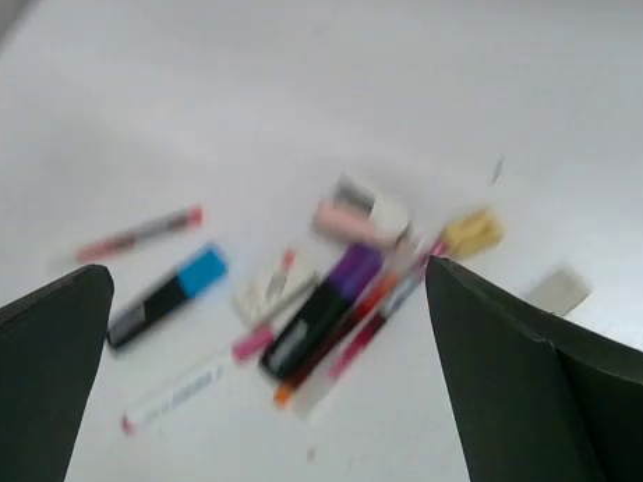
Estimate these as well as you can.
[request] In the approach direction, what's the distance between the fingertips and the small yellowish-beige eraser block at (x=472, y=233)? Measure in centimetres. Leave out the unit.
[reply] 12.9
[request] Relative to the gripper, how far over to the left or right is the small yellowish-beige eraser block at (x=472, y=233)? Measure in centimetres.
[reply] right: 12.4
